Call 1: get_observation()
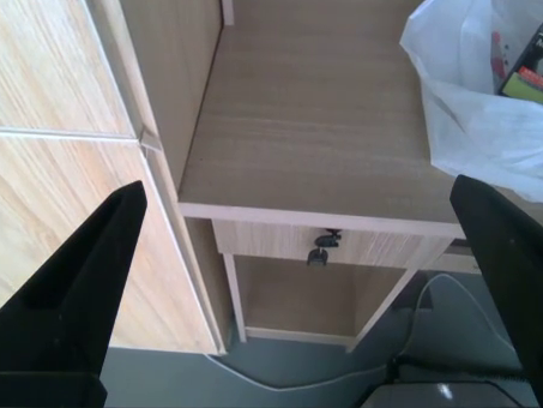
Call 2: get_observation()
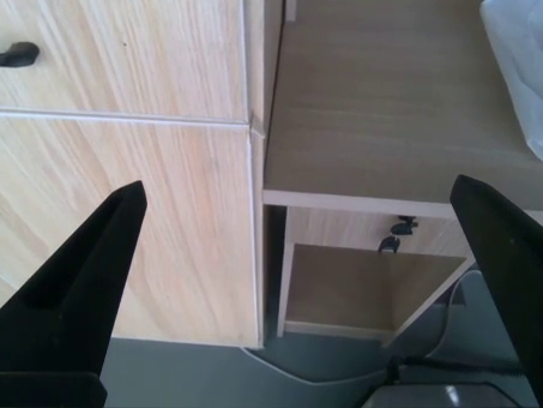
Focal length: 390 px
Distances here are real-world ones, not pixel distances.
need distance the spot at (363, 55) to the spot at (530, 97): 21.4cm
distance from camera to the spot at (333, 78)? 53.5cm
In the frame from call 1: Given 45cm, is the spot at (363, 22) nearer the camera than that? No
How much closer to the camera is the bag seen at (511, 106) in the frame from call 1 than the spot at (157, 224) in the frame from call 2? 10.5cm
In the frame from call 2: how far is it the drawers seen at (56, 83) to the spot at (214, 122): 12.6cm
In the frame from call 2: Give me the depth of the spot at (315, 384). 95.2cm
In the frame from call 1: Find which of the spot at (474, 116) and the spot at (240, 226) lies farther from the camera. The spot at (240, 226)
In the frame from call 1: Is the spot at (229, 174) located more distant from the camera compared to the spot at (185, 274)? No
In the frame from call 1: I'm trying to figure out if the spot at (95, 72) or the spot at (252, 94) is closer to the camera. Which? The spot at (95, 72)
